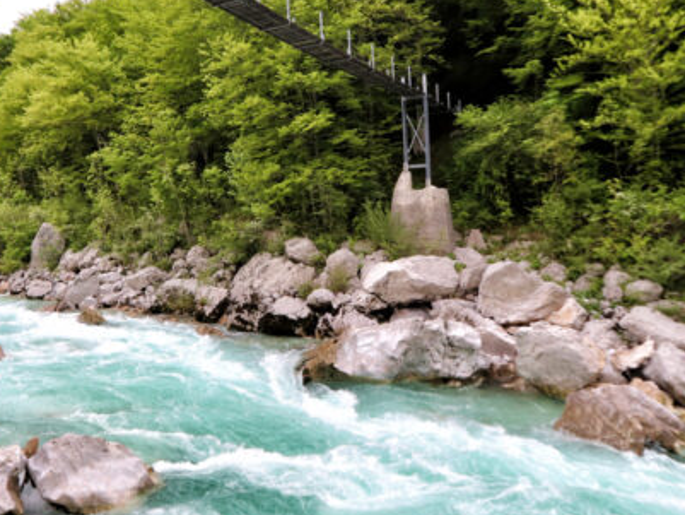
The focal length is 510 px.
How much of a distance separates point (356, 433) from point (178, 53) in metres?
15.4

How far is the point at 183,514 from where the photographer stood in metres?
4.91

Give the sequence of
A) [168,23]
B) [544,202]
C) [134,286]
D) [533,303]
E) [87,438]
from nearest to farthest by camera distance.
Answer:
[87,438], [533,303], [544,202], [134,286], [168,23]

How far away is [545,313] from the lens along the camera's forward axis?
33.1ft

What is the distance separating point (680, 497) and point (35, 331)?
11708mm

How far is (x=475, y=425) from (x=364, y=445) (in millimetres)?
1606

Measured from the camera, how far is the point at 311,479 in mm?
5762

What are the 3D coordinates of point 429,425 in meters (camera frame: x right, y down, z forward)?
(1.03, 2.10, 7.22)

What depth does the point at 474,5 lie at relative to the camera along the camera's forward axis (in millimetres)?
15150

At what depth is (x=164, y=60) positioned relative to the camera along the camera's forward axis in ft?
58.0

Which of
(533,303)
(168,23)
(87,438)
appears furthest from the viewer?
(168,23)

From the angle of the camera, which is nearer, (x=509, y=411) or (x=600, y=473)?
(x=600, y=473)

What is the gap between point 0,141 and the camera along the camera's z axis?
23285 millimetres

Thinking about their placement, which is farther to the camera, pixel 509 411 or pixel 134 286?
pixel 134 286

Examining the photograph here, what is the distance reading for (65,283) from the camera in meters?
16.1

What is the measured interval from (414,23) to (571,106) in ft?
16.9

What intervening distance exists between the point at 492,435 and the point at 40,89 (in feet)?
76.9

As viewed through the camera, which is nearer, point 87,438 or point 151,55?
point 87,438

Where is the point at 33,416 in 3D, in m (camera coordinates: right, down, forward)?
(-4.21, 2.10, 6.66)

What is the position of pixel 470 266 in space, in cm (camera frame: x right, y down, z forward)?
(258, 6, 1143)

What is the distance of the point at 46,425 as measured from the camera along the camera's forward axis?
6438mm

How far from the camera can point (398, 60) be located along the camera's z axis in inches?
585

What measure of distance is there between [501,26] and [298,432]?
14.3 meters
